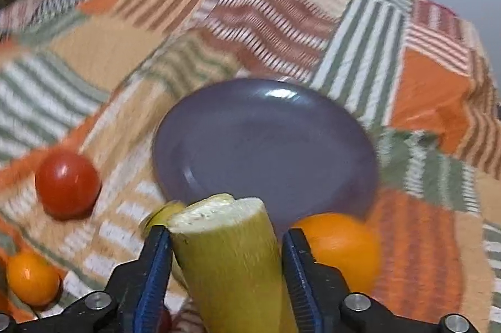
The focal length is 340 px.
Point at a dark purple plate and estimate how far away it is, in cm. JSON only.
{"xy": [281, 144], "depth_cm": 29.9}
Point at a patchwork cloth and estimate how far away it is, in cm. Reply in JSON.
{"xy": [91, 82], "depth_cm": 36.0}
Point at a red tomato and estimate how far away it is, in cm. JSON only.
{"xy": [67, 179], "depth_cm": 22.0}
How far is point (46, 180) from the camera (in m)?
0.219
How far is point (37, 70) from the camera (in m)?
0.330
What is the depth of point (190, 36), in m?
0.389
